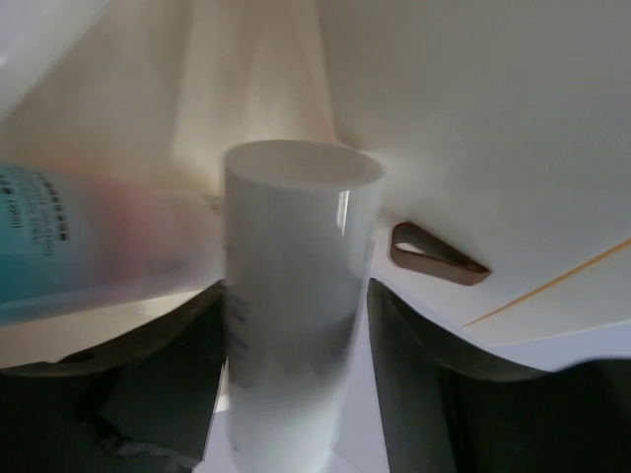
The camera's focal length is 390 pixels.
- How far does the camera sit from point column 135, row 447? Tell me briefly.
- Point column 135, row 447 has a depth from the camera of 7.0 centimeters.
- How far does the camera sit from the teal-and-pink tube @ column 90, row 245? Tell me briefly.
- The teal-and-pink tube @ column 90, row 245 has a depth from the camera of 11.2 centimeters.
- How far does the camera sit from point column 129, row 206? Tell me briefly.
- Point column 129, row 206 has a depth from the camera of 12.8 centimeters.
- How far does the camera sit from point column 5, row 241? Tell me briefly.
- Point column 5, row 241 has a depth from the camera of 8.9 centimeters.
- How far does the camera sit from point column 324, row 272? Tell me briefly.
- Point column 324, row 272 has a depth from the camera of 10.2 centimeters.
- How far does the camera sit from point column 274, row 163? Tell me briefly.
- Point column 274, row 163 has a depth from the camera of 10.5 centimeters.
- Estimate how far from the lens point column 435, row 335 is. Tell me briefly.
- In camera coordinates, point column 435, row 335 has a depth of 8.9 centimeters.
